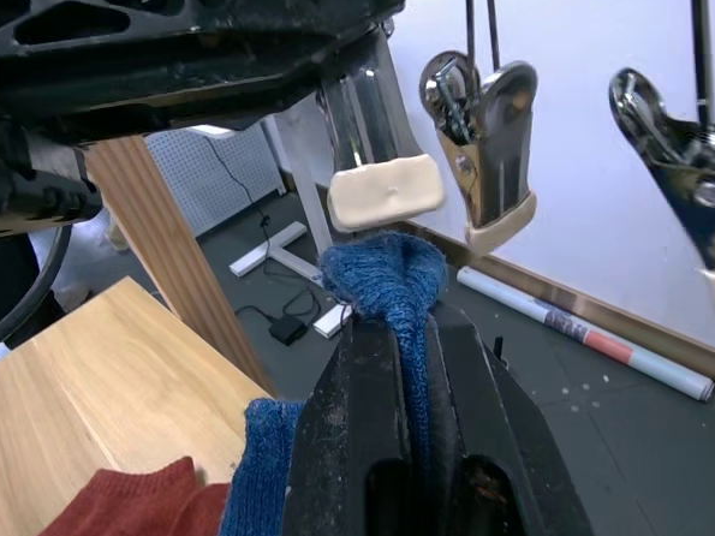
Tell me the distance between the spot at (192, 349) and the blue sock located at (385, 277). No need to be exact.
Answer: 330 mm
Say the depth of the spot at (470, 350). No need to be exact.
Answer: 75 mm
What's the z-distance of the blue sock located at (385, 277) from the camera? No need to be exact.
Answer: 92 mm
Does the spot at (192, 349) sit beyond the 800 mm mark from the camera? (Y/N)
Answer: N
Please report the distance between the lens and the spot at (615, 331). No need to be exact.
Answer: 1132 mm
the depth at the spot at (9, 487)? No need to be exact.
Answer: 321 mm
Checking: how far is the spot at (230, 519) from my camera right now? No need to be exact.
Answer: 92 mm
